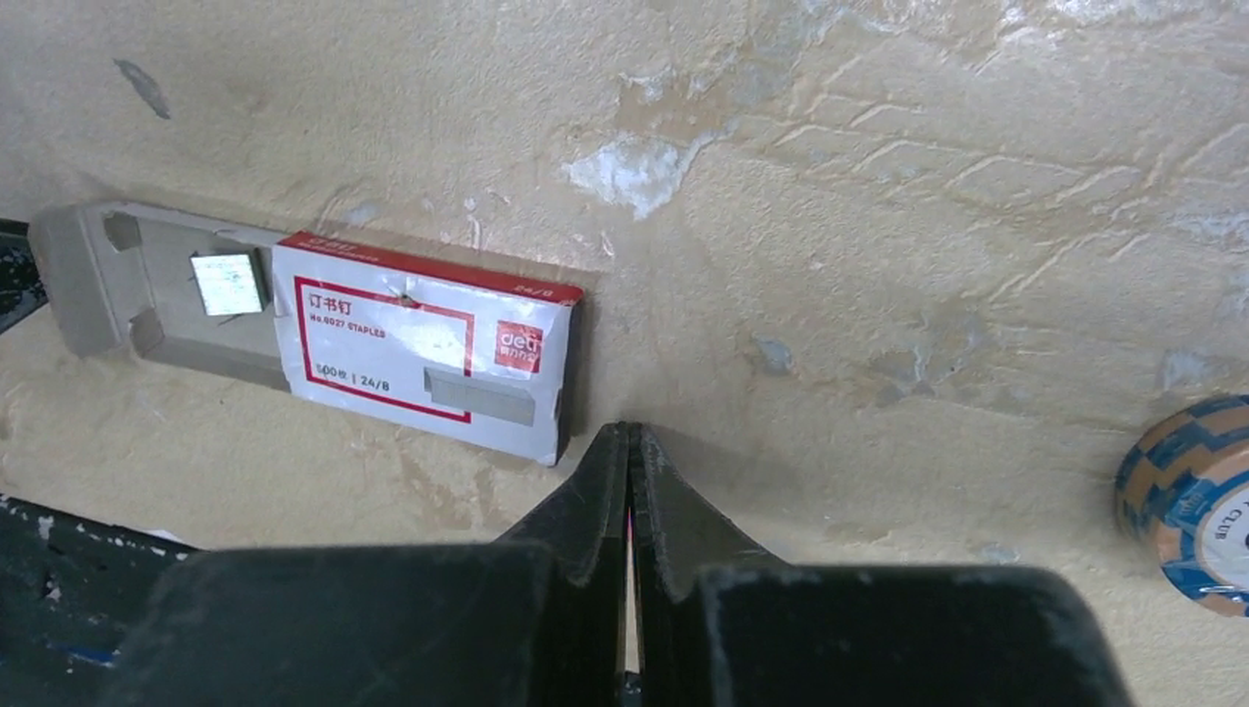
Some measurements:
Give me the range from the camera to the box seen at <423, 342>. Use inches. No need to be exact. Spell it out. Five inches.
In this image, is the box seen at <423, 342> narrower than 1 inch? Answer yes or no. No.
